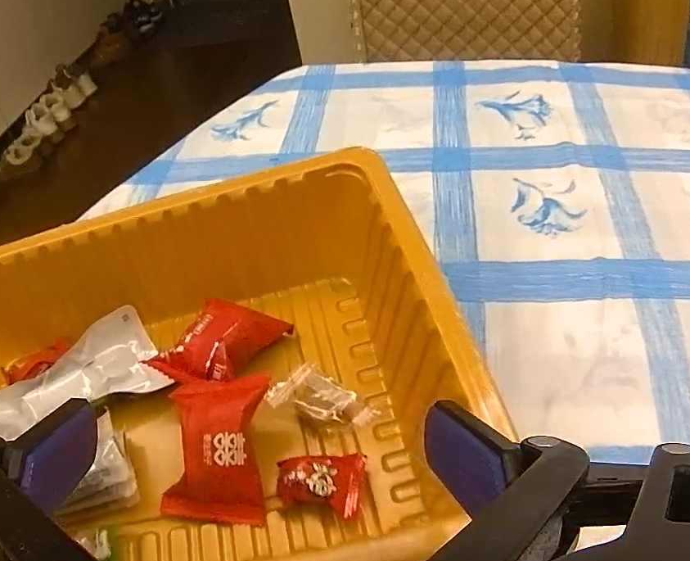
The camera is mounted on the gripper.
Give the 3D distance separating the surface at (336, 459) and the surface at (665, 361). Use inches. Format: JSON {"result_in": 6.8}
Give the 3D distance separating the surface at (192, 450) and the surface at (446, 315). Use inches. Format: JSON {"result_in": 4.7}
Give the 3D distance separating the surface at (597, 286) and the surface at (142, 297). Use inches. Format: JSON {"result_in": 10.0}
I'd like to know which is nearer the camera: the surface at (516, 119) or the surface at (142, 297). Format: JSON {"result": "surface at (142, 297)"}
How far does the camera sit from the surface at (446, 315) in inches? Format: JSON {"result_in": 9.3}
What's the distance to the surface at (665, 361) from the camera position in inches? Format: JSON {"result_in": 11.0}
